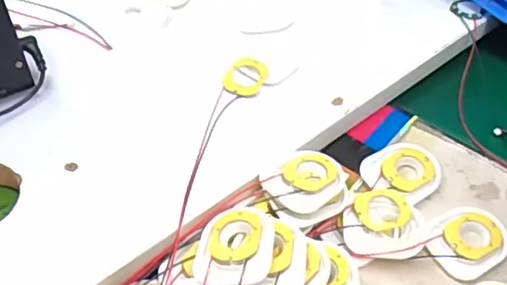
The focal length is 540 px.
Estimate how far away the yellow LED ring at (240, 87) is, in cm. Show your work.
Endpoints: (222, 77), (268, 77)
Actual size ≈ 3.7 cm
Size in the image = 268 - 222 = 46 px
Distance from the camera = focal length × actual size / size in the image = 540 × 3.7 / 46 = 43.4 cm
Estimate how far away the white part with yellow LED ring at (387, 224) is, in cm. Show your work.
Endpoints: (341, 225), (423, 225)
Actual size ≈ 5.7 cm
Size in the image = 423 - 341 = 82 px
Distance from the camera = focal length × actual size / size in the image = 540 × 5.7 / 82 = 37.5 cm
